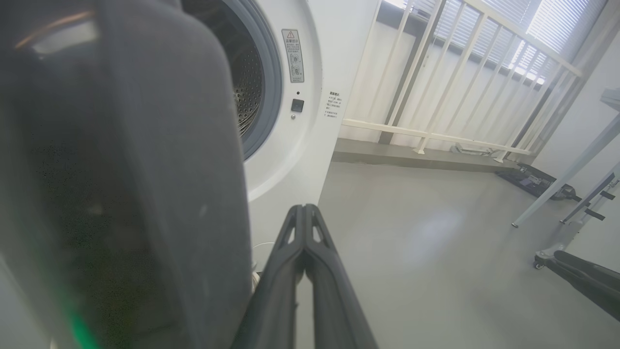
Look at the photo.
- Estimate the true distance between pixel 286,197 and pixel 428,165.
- Approximately 1477 mm.
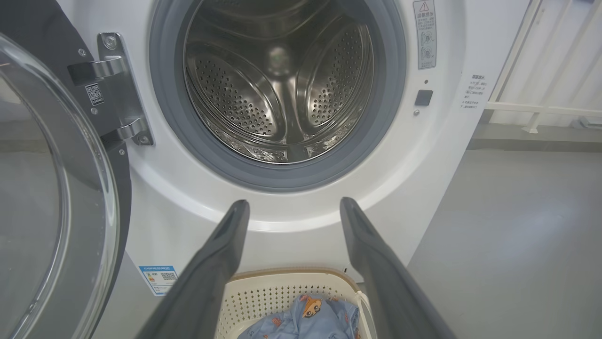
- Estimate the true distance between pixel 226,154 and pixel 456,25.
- Approximately 347 mm.
